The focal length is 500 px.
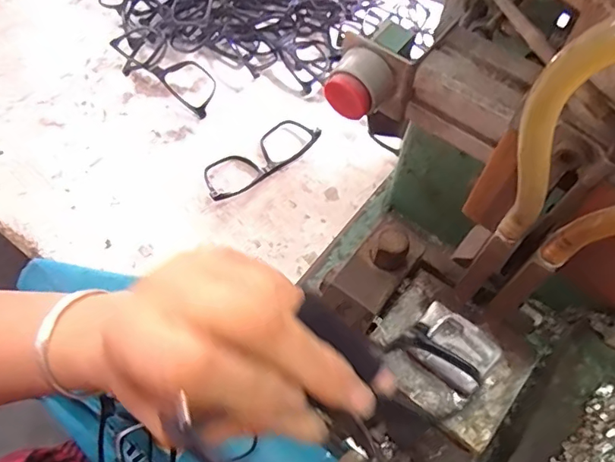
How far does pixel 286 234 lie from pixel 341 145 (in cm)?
14.0

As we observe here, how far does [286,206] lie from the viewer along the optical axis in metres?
0.554

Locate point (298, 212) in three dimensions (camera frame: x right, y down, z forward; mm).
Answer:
(-11, -21, 550)

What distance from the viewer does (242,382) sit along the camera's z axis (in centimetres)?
16.8

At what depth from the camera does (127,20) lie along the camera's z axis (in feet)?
2.215

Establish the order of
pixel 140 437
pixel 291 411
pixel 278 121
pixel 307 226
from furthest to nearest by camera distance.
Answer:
pixel 278 121 → pixel 307 226 → pixel 140 437 → pixel 291 411

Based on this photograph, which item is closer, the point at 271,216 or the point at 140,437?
the point at 140,437

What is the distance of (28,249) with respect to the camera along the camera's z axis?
52.2 cm

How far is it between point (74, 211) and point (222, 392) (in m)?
0.454

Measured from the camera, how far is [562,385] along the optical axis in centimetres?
37.8

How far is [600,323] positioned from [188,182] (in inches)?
16.58

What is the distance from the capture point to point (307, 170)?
1.901ft

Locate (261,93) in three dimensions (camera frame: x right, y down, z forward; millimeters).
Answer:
(-60, -176, 634)

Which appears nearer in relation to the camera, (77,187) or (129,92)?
(77,187)

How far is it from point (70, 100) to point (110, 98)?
5.0 cm

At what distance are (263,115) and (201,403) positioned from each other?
493mm

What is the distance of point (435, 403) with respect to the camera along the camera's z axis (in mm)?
256

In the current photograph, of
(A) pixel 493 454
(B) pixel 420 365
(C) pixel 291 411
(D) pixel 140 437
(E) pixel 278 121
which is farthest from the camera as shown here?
(E) pixel 278 121

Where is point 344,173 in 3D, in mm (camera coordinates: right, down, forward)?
(42, -67, 578)

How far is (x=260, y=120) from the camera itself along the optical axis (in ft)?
2.000

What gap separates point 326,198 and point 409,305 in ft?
0.956

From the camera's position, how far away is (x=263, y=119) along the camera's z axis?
611 mm
